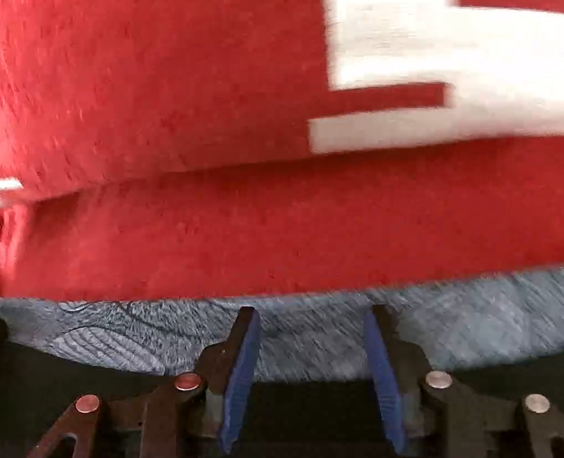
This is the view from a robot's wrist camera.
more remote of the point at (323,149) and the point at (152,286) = point at (152,286)
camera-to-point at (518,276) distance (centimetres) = 11.3
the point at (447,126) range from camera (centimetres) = 12.5
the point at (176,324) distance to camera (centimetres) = 13.6
